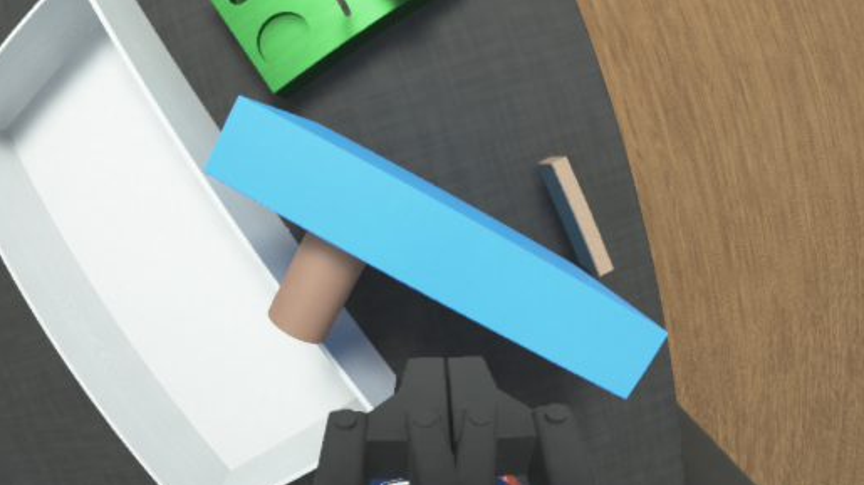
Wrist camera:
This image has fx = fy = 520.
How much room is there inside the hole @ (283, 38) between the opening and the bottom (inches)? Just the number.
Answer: 0.3
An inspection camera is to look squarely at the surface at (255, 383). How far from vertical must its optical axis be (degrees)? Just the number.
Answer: 0
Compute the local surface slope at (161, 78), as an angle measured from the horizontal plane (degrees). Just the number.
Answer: 90
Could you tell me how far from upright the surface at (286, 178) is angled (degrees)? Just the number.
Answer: 90
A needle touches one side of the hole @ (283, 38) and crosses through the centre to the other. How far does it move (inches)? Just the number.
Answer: 1.4
